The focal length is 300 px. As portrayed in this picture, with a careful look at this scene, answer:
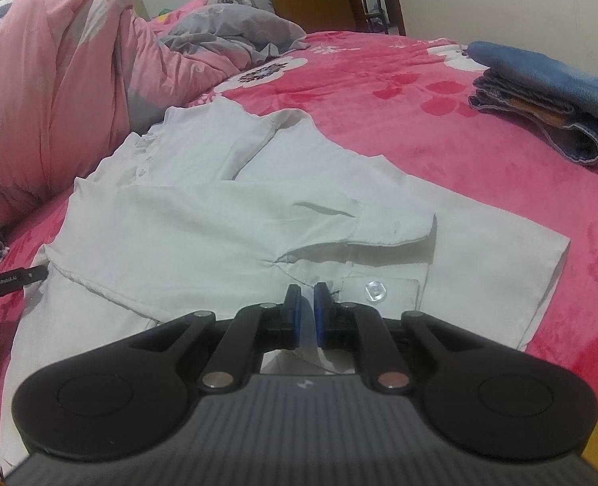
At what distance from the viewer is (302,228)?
171 millimetres

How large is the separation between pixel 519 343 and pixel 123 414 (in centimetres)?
14.4

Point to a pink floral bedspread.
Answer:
(420, 107)

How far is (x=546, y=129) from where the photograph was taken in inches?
7.03

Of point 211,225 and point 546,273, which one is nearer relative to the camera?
point 546,273

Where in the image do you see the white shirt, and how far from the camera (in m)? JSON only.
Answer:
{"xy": [227, 216], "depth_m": 0.201}

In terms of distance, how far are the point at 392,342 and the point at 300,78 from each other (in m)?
0.499

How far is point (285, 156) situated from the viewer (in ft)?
0.903

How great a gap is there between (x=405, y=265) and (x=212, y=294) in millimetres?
105

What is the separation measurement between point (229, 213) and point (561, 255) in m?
0.207

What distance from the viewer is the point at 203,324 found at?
0.084 m

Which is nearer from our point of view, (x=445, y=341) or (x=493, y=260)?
(x=445, y=341)

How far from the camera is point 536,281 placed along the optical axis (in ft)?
0.369

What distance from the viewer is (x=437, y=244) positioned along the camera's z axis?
0.484 ft

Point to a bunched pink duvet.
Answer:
[61, 95]

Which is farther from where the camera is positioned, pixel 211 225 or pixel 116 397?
pixel 211 225

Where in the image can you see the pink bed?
(440, 107)

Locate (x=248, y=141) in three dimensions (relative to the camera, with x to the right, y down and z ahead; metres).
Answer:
(-0.054, -0.108, 0.303)

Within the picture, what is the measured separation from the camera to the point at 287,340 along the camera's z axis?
3.73 inches

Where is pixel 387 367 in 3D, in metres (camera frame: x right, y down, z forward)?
(0.020, 0.029, 0.062)

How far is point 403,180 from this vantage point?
194mm
